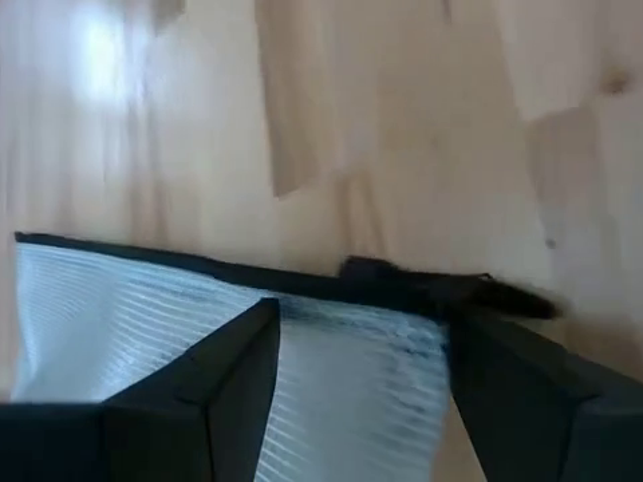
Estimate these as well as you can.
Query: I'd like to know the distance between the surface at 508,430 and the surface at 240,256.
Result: Roughly 121 mm in a straight line.
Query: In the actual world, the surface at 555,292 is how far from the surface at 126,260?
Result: Somewhere around 193 mm.
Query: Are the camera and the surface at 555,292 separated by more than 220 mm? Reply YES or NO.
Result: NO.
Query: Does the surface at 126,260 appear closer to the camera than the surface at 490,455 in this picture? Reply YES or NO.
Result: NO.
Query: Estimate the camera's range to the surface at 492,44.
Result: 114 mm or so.
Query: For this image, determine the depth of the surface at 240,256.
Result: 172 mm, roughly.
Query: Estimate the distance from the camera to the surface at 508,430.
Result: Looks like 74 mm.
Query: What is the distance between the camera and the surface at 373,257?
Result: Roughly 133 mm from the viewpoint.
